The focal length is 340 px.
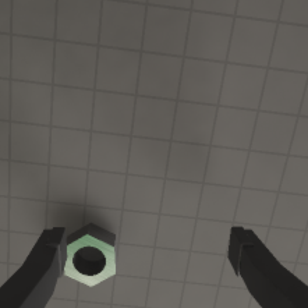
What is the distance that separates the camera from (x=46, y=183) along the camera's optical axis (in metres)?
0.170

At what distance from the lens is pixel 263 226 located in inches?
7.10

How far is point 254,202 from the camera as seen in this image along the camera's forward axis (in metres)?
0.177

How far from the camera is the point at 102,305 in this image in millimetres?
188

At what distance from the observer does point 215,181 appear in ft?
0.569

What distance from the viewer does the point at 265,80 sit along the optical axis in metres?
0.163

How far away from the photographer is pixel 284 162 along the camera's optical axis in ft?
0.566

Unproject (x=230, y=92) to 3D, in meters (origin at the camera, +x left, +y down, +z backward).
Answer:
(-0.036, -0.028, -0.163)

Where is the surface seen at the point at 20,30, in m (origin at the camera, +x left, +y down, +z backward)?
(0.059, -0.054, -0.153)

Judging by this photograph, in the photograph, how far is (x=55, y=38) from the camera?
15.4cm

